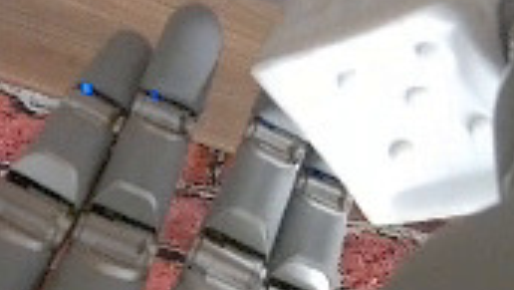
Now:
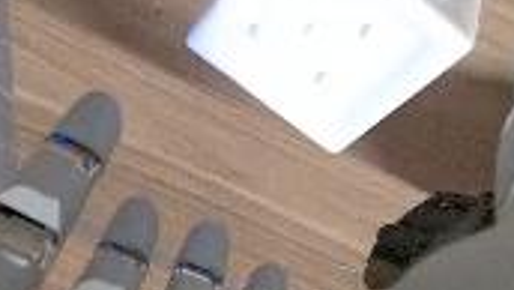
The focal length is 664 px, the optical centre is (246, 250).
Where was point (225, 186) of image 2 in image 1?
out of view
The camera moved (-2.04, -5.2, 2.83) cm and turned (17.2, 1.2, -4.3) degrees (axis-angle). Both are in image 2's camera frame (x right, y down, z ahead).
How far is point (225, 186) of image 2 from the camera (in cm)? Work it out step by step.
In image 1: out of view, so can't triangulate
Depth by eye ≈ 31.2 cm
